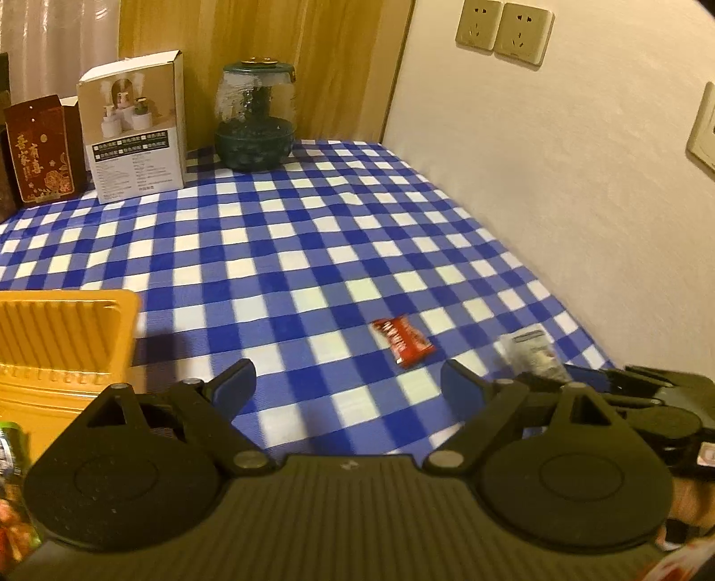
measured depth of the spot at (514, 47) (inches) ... 12.9
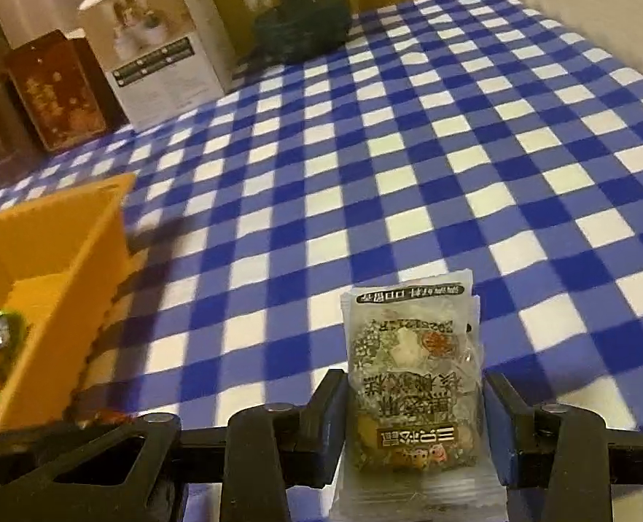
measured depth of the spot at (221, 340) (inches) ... 12.8
